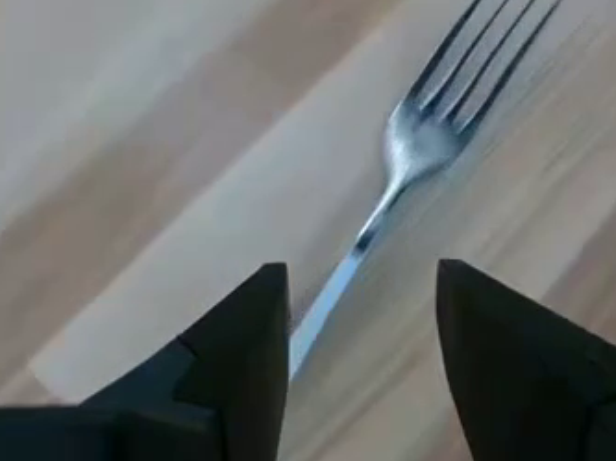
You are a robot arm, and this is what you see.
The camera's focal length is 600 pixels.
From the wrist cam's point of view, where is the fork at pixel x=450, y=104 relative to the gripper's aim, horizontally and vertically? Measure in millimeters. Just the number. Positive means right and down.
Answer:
[+36, -14]
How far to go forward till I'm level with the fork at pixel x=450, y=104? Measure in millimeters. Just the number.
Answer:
94
